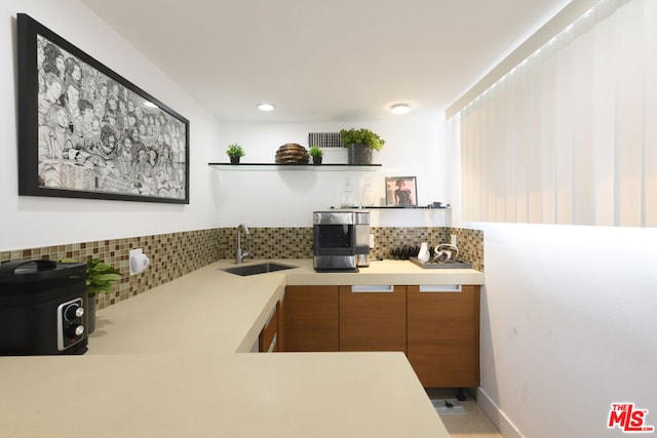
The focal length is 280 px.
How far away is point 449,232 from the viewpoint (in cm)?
251

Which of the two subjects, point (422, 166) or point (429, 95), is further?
point (422, 166)

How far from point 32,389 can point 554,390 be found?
6.47 feet

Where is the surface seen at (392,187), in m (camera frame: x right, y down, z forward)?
(0.59, -0.29, 2.55)

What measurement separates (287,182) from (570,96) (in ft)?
6.55

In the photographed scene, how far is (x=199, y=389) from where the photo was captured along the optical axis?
0.55 metres

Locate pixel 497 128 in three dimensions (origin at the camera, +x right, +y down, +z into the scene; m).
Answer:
(1.06, -0.57, 1.74)

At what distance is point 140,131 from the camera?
1461mm

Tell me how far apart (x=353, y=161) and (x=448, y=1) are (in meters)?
1.34

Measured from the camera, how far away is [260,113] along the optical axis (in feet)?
7.72

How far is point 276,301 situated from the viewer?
5.16ft

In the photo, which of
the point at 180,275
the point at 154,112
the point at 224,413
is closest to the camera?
the point at 224,413

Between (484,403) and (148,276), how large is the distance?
234cm

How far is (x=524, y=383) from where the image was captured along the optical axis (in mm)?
1589

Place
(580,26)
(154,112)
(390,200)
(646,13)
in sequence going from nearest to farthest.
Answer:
(646,13), (580,26), (154,112), (390,200)

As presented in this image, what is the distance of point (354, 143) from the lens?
237 centimetres

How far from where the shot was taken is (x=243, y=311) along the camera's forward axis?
1183 mm

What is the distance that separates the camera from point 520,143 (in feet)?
5.02

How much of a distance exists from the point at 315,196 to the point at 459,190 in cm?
125

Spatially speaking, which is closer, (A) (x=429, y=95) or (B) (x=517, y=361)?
(B) (x=517, y=361)

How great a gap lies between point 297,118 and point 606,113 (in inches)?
79.1

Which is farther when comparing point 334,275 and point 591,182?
point 334,275

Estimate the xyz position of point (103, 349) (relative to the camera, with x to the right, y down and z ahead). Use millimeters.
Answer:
(-690, 399, 850)
